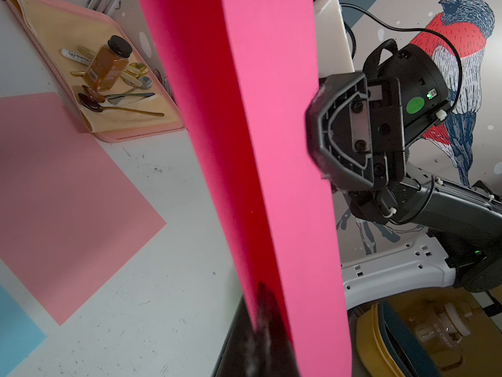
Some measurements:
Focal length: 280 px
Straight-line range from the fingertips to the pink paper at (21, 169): 42.2 centimetres.
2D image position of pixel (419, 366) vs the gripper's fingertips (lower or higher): Lower.
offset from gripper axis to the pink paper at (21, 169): Left 31.6 centimetres / down 10.5 centimetres.
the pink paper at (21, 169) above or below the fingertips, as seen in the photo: Above.
